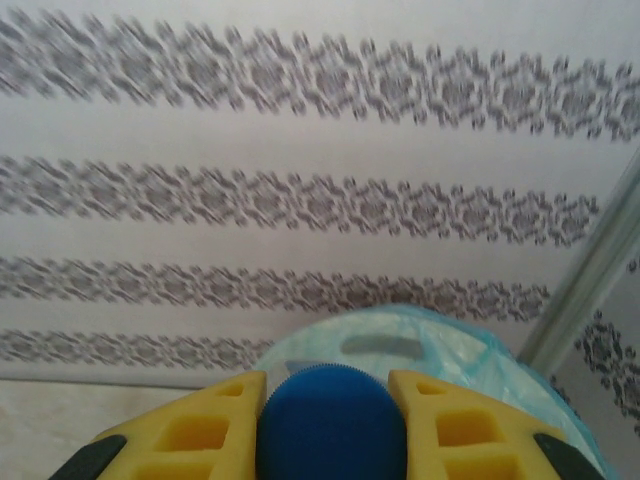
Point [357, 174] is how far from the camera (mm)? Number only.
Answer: 421
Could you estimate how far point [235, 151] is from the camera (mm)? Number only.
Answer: 404
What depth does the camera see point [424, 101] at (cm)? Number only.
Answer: 37.6
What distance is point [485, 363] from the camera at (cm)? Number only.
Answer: 34.3
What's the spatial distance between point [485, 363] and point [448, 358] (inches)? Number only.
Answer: 1.3
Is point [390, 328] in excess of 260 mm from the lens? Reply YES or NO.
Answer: YES
